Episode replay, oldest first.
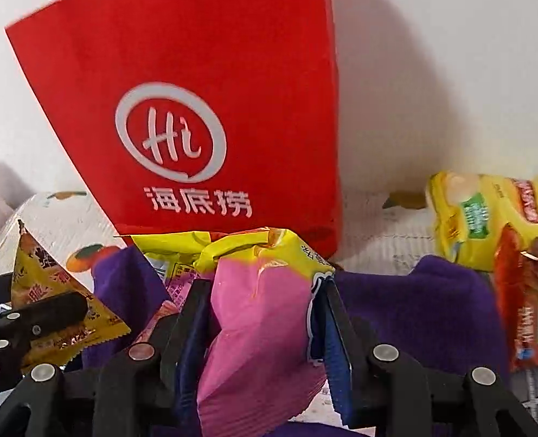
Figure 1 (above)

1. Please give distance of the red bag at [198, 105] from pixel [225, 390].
16.6 cm.
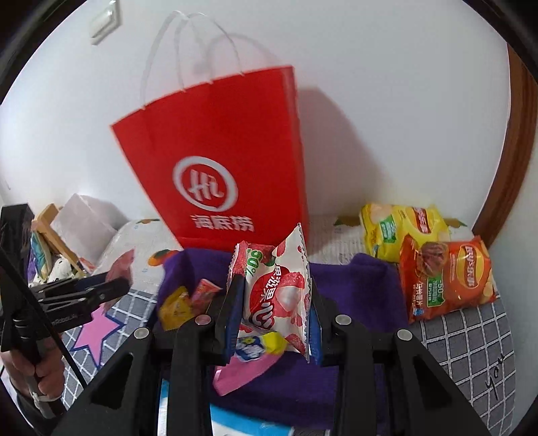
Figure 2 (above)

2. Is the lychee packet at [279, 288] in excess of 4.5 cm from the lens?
Yep.
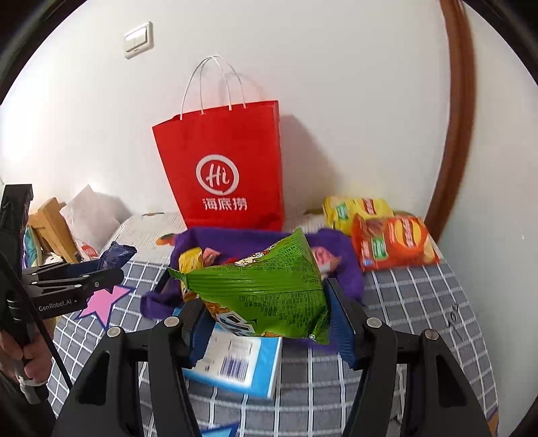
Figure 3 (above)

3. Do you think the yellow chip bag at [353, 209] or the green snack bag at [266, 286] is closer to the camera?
The green snack bag.
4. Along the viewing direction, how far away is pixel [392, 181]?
47.5 cm.
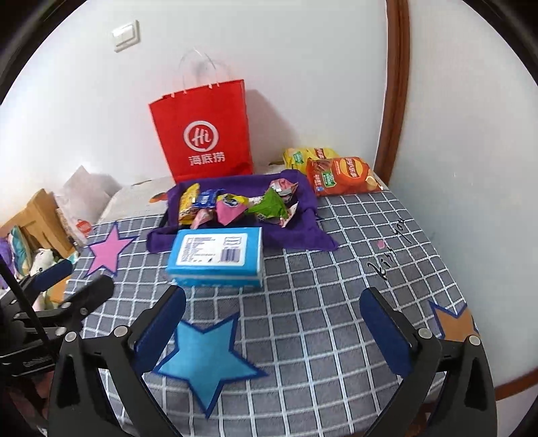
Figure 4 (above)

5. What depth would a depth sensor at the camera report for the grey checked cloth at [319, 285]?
33.1 cm.
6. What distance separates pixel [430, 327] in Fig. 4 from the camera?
24.2 cm.
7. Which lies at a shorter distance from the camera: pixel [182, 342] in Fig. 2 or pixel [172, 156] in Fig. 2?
Pixel [182, 342] in Fig. 2.
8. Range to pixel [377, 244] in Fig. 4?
37.9 cm.
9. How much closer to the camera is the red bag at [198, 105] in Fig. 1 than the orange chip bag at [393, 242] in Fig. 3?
14.9 cm.
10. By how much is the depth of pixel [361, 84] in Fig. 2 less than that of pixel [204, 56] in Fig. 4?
15.9 cm.
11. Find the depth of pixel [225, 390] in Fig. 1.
7.9 cm.
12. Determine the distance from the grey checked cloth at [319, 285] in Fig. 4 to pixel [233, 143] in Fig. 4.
37.5 cm.
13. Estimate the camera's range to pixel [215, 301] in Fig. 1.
9.9 cm.
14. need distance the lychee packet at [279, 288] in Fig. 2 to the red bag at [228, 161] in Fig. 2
15.8 cm.
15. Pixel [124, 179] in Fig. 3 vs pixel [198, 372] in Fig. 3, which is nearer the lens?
Pixel [198, 372] in Fig. 3.
